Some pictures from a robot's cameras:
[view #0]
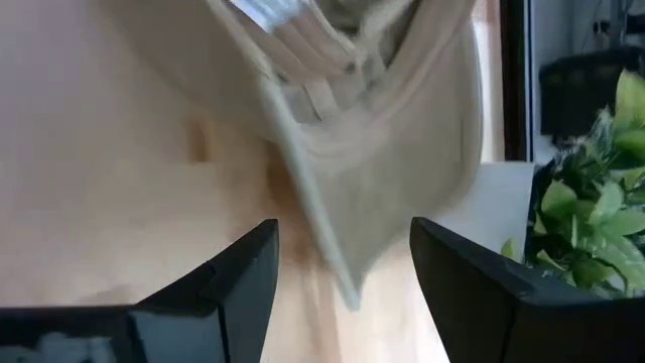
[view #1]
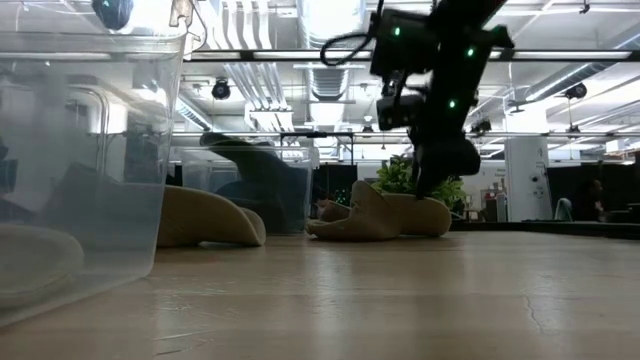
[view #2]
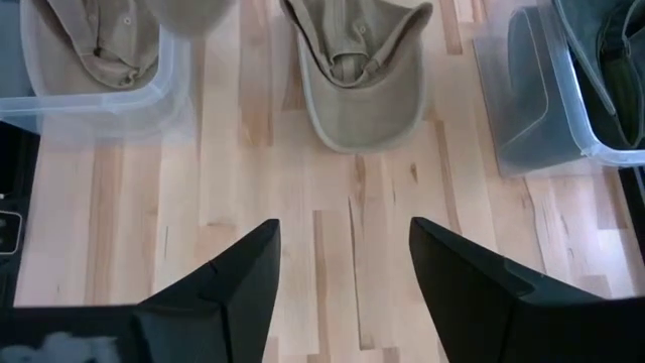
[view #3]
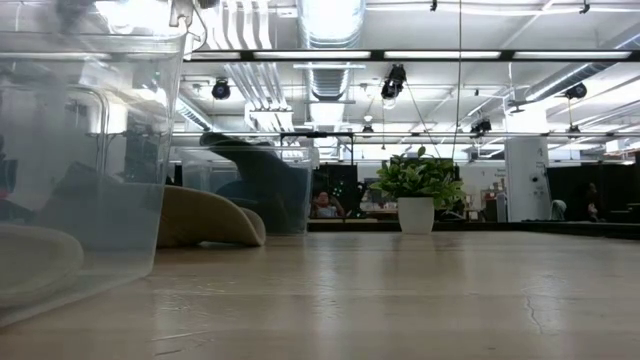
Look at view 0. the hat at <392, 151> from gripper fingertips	125 mm
